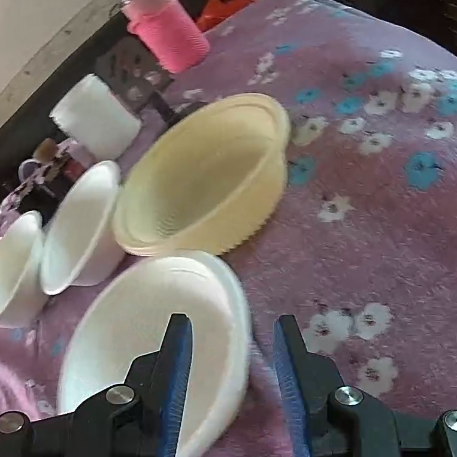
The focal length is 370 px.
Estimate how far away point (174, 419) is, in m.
0.080
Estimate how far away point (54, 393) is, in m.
0.272
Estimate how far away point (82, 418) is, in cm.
6.8
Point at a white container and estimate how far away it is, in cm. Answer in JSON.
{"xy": [90, 114], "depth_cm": 44.0}
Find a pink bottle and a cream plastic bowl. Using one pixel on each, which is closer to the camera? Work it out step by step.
Pink bottle: pixel (156, 17), depth ≈ 47.0 cm
Cream plastic bowl: pixel (206, 187), depth ≈ 30.7 cm
Depths: 30.7 < 47.0
Closer to the camera: cream plastic bowl
